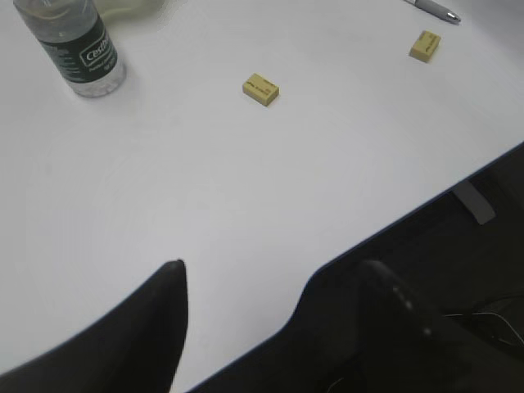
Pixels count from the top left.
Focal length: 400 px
Input: how much do we shift the wrist sideways to center the fingers on the bottle
In cm, please.
Output: About 16.6 centimeters left.
Input: The pen: how far above or below the gripper axis, as the wrist camera sees it? In cm, please.
Output: Move 9.0 centimeters up.
Input: how much do we translate the arm in the plane perpendicular to the gripper's axis to target the small yellow eraser block at [257, 88]
In cm, please.
Output: Move the gripper 0.9 centimeters left and 1.9 centimeters up.
Input: In the end effector's frame, what's the up/down move from the current aim to the bottle? In cm, please.
Output: A correction of 7.4 centimeters up.
Input: Sideways move to line up with the pen, please. In cm, please.
Output: 19.6 centimeters right to line up with the pen.
